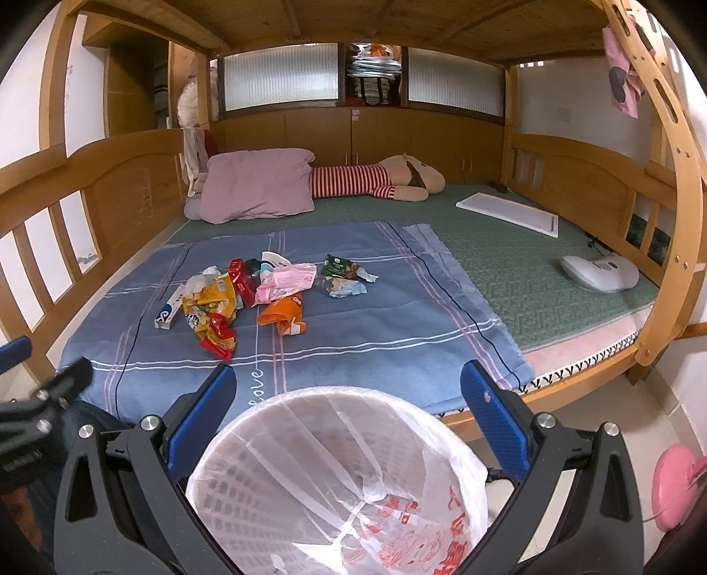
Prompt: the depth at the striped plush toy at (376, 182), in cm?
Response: About 122.7 cm from the camera.

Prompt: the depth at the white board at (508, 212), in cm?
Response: About 108.2 cm from the camera.

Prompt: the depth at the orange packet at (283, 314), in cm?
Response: About 44.8 cm from the camera.

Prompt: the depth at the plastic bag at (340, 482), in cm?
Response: About 32.8 cm from the camera.

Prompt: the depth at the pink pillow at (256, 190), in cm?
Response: About 102.6 cm from the camera.

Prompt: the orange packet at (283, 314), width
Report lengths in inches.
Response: Approximately 3.3 in.

